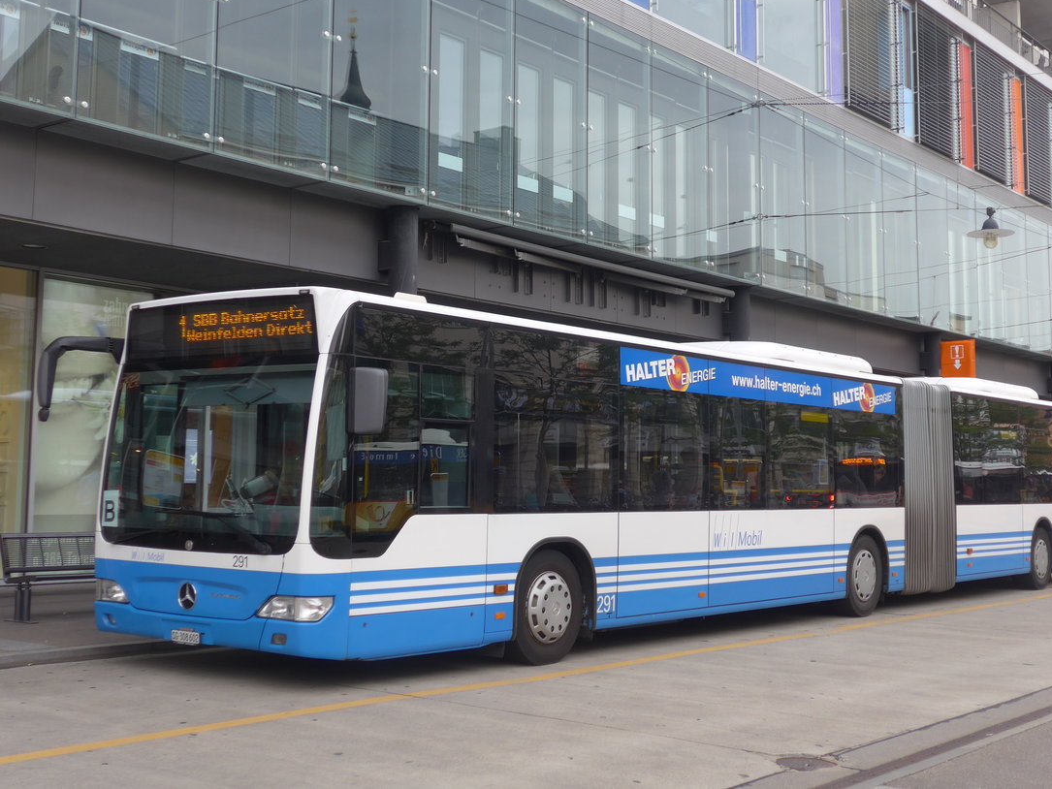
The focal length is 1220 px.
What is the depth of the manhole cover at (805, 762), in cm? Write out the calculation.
Endpoints: (775, 763), (835, 763)
Physical size ~ 34.5 cm
Apparent size = 835 - 775 = 60 px
Distance from the camera = focal length * physical size / apparent size = 1220 * 34.5 / 60 = 701.5 cm
